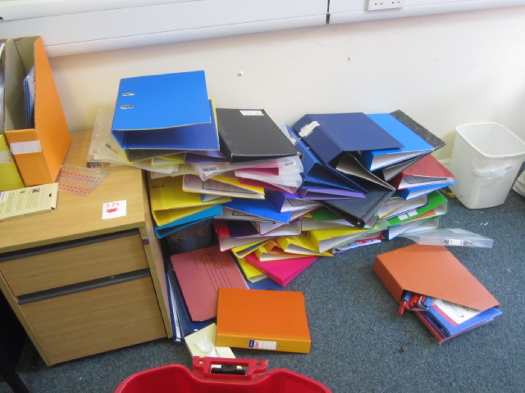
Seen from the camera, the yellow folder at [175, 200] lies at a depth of 1.78 metres.
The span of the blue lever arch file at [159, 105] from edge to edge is 0.29 metres.
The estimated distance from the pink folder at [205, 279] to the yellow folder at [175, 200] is 0.34 metres.
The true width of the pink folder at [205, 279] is 0.26 metres.
